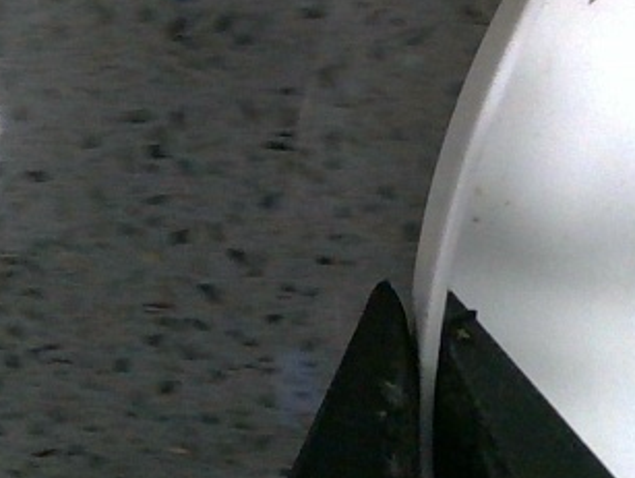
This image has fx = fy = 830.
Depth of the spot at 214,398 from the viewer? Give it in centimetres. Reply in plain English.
The spot at 214,398 has a depth from the camera of 11.3 cm.

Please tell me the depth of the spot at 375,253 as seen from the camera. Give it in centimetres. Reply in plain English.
Along the camera's viewing axis, the spot at 375,253 is 11.3 cm out.

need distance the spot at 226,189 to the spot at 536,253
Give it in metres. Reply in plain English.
A straight line from the spot at 226,189 to the spot at 536,253 would be 0.041 m long.

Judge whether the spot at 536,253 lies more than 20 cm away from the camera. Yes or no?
No

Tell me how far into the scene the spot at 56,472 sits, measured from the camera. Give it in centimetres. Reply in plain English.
Seen from the camera, the spot at 56,472 lies at a depth of 11.0 cm.

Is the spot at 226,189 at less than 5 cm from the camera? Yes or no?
No

